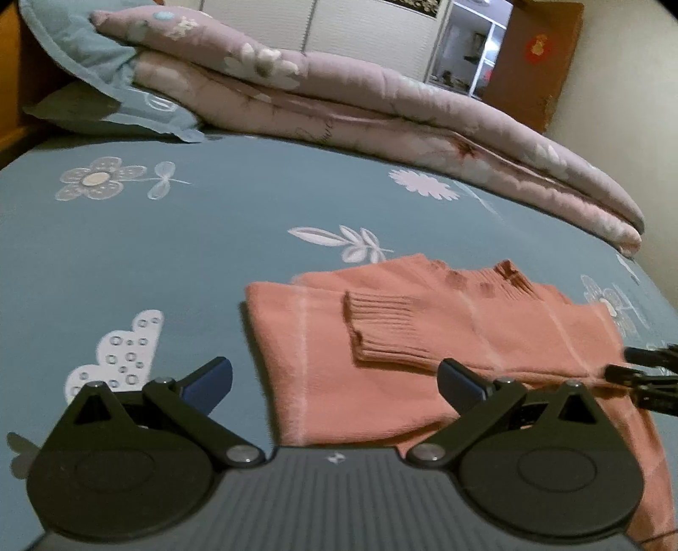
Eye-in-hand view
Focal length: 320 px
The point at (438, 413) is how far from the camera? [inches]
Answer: I'd estimate 8 inches.
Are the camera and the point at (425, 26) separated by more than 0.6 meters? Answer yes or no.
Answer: Yes.
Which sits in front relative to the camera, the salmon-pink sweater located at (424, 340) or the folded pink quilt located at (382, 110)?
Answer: The salmon-pink sweater is in front.
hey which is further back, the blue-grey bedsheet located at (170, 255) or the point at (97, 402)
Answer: The blue-grey bedsheet located at (170, 255) is the more distant one.
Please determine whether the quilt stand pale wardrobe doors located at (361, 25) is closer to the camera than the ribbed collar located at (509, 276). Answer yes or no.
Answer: No.
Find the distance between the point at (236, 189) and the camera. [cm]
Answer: Roughly 40 centimeters.
